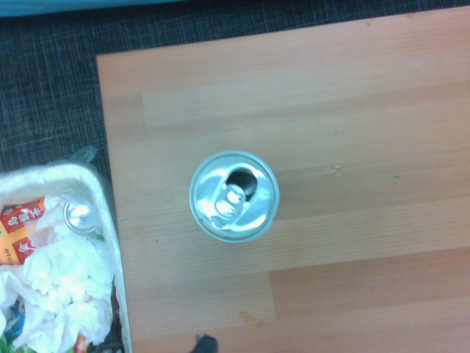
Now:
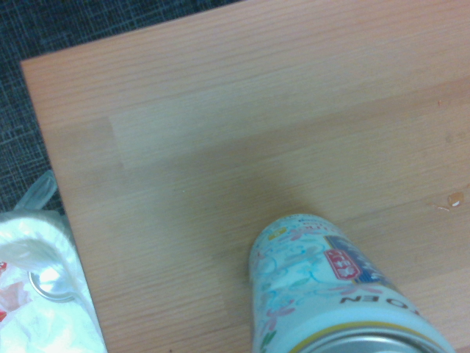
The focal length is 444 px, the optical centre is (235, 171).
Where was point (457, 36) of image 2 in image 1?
[344, 76]
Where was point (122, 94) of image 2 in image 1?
[151, 84]
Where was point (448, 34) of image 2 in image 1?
[339, 74]
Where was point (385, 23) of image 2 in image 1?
[304, 64]
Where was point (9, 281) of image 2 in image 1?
[43, 224]
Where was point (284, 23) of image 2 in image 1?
[247, 57]
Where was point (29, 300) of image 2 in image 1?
[56, 240]
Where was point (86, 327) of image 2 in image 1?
[94, 265]
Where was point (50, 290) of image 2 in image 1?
[77, 224]
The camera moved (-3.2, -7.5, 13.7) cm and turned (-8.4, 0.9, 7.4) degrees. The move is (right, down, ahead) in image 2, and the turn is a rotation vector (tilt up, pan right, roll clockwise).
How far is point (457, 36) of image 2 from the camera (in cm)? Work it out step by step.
Match in image 1: (344, 76)
Lens distortion: small
Without the rotation = (344, 76) rotated by (8.4, -0.9, -7.4) degrees = (323, -8)
Shift in x = 323 - 457 = -134 px
Pixels from centre = 323 - 235 = 88 px
Depth = (focal length * move right - pixels from centre * move ahead) / shift = (444 * (-3.2) - 88 * 13.7) / (-134) = (-1420.8 - 1205.6) / (-134) = -2626.4 / (-134) = 19.6 cm
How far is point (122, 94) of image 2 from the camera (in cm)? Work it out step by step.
Match in image 1: (151, 84)
Lens distortion: small
Without the rotation = (151, 84) rotated by (8.4, -0.9, -7.4) degrees = (125, 26)
Shift in y = 26 - 94 = -68 px
Pixels from centre = 26 - 171 = -145 px
Depth = (focal length * move down - pixels from centre * move ahead) / shift = (444 * (-7.5) - (-145) * 13.7) / (-68) = (-3330 - (-1986.5)) / (-68) = -1343.5 / (-68) = 19.8 cm
